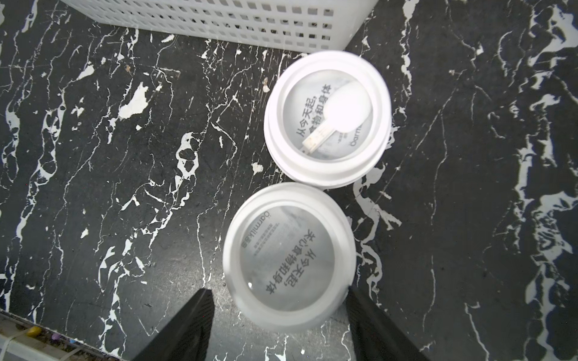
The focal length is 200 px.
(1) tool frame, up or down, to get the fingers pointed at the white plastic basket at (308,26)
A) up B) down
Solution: A
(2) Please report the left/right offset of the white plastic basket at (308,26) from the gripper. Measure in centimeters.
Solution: right 1.9 centimeters
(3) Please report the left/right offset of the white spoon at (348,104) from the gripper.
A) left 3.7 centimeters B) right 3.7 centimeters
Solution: B
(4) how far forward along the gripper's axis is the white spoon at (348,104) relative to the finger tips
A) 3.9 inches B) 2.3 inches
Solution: B
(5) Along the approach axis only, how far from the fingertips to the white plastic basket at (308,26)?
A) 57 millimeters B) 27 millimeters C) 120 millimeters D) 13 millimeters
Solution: C
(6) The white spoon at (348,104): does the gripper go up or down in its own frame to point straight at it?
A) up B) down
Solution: A
